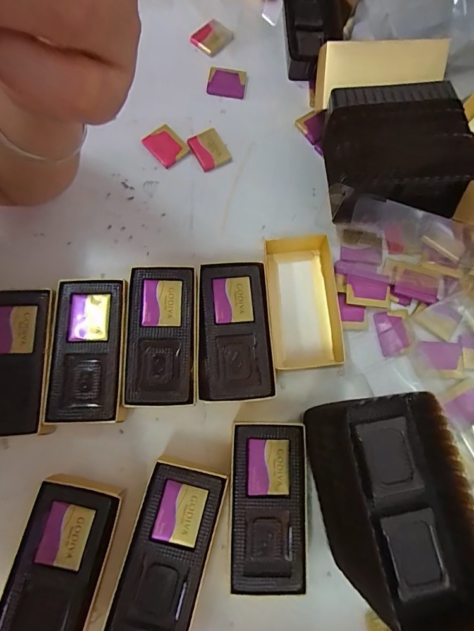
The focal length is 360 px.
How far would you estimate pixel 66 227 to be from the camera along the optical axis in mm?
343

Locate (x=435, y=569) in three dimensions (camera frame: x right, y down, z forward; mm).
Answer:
(106, 137, 194)

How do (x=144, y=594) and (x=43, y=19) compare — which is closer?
(x=43, y=19)

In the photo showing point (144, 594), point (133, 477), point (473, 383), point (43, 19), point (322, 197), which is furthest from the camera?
point (322, 197)

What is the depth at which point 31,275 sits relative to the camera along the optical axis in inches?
13.12

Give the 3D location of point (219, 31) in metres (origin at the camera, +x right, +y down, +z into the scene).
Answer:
(-0.020, -0.322, 0.411)

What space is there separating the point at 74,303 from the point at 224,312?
0.403 ft

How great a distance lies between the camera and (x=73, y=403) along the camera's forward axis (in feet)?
0.91

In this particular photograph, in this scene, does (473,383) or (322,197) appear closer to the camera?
(473,383)

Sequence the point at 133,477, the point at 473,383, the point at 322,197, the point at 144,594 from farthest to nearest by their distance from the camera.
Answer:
the point at 322,197 > the point at 473,383 > the point at 133,477 > the point at 144,594

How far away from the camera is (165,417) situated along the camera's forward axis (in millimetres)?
306

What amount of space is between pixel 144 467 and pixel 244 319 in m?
0.14

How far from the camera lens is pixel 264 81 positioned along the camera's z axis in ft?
1.33

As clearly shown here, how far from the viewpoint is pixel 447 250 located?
1.110 ft

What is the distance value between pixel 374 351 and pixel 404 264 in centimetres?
8.8

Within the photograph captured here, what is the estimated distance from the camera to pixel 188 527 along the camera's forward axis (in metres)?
0.26

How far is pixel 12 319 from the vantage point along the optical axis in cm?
28.9

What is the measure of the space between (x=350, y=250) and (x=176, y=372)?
0.653 ft

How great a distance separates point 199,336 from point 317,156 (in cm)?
23.4

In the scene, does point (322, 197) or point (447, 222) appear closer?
point (447, 222)

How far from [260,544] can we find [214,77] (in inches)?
17.54

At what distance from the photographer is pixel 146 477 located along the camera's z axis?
29.2cm

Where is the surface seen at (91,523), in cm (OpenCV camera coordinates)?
(-10.2, 14.6, 25.4)
